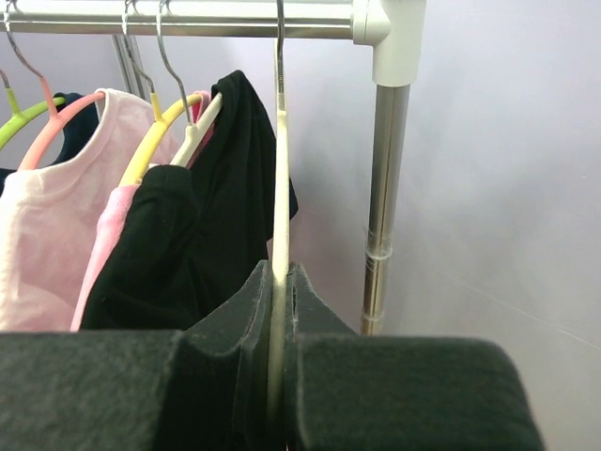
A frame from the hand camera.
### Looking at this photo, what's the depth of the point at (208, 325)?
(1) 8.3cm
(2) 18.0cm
1

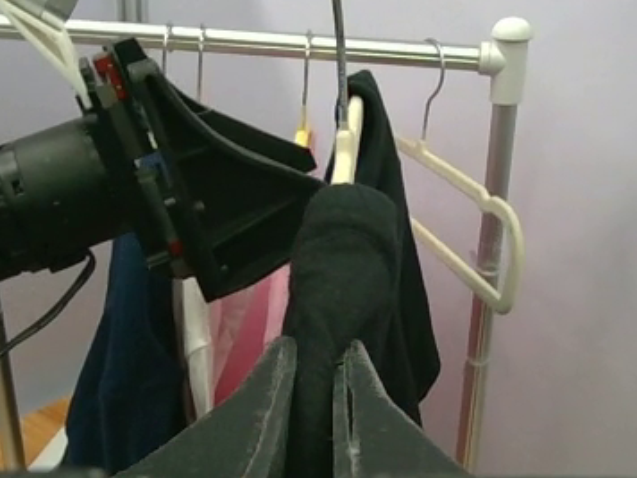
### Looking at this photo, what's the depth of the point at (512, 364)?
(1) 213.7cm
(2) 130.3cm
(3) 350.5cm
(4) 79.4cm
4

